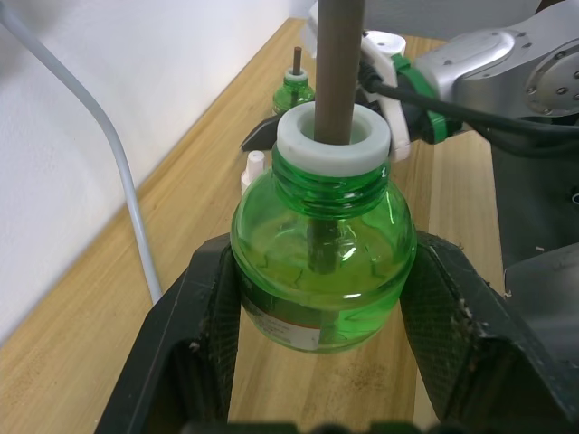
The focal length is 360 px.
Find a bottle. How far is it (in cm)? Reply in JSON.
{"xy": [324, 234], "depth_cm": 7.0}
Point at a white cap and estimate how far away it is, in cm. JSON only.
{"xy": [256, 157], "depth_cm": 26.9}
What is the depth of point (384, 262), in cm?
7.3
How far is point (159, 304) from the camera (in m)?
0.07
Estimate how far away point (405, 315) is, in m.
0.09
